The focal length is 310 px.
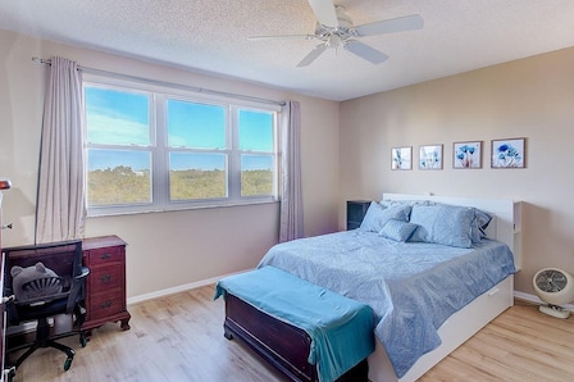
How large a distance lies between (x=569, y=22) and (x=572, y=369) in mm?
2634

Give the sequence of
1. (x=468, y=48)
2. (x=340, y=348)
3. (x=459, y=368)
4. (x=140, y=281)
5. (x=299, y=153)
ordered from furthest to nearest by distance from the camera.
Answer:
1. (x=299, y=153)
2. (x=140, y=281)
3. (x=468, y=48)
4. (x=459, y=368)
5. (x=340, y=348)

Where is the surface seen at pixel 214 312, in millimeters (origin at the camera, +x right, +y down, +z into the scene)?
(-713, 1208, 3246)

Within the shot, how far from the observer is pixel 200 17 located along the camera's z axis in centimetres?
244

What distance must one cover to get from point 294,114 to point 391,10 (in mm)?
2414

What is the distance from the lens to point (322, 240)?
338cm

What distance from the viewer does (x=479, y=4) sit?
2139mm

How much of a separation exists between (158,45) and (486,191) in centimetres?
387

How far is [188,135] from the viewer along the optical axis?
388 cm

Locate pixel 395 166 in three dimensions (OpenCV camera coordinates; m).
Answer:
(1.59, -0.37, 4.50)

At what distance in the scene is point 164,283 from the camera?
3684 mm

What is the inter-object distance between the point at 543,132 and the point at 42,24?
474 centimetres

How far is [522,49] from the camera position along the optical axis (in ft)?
9.66

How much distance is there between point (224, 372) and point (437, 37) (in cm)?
322

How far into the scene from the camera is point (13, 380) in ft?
7.49

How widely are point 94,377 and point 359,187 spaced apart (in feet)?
13.0

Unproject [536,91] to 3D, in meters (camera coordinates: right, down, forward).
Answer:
(2.61, -1.04, 3.12)

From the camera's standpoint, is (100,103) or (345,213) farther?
(345,213)

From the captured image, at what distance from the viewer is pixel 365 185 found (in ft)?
16.2

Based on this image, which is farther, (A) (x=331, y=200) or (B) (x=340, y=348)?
(A) (x=331, y=200)

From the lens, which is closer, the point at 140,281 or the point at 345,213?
the point at 140,281

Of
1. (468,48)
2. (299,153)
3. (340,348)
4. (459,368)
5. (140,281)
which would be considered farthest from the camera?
(299,153)

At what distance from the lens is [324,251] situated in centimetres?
290
